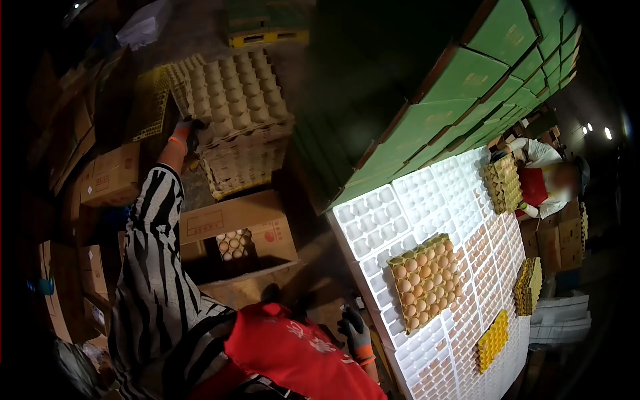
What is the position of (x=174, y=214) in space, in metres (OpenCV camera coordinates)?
(-0.267, 0.037, 0.301)

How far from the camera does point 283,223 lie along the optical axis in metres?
0.781

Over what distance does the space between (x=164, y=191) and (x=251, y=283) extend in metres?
1.115

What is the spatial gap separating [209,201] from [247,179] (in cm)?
75.6

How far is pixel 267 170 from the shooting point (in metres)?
0.844

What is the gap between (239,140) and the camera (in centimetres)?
53.0

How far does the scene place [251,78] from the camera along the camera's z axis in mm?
502

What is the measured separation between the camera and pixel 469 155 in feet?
3.123

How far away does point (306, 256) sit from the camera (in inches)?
53.67

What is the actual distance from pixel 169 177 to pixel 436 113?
46.1 centimetres

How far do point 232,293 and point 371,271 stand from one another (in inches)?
37.47

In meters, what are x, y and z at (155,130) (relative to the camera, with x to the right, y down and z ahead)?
(-1.363, -0.521, 1.209)

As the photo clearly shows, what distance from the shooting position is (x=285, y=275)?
1.314 metres

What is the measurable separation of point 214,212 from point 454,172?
42.78 inches

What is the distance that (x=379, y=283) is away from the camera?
2.086 ft

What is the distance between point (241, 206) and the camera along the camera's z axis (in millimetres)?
742

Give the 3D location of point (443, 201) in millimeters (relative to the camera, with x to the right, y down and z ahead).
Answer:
(520, 33, 758)
